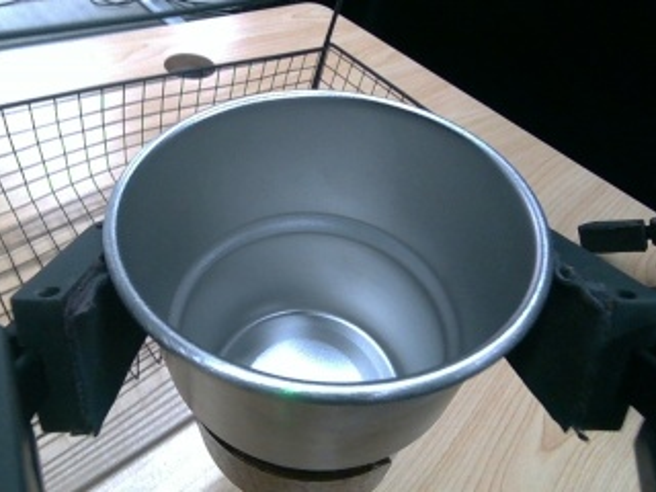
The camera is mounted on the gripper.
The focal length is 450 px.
[request] what depth is the spot at pixel (339, 136) at
(in m) Number only.
[reply] 0.105
[request] The spot at pixel (195, 150) or the spot at pixel (234, 423): which one is farther away from the camera?
[reply] spot at pixel (195, 150)
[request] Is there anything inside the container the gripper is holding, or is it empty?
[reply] It's empty.
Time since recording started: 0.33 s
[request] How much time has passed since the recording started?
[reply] 0.33 s
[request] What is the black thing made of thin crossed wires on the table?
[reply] A wire mesh basket
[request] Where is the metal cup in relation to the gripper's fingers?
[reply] The metal cup is held between the gripper's two dark fingers.
[request] What is the depth separation between the spot at pixel (326, 128) and the shiny metal cup at (326, 275), the farther of the two? (in m) Number only.
[reply] 0.024
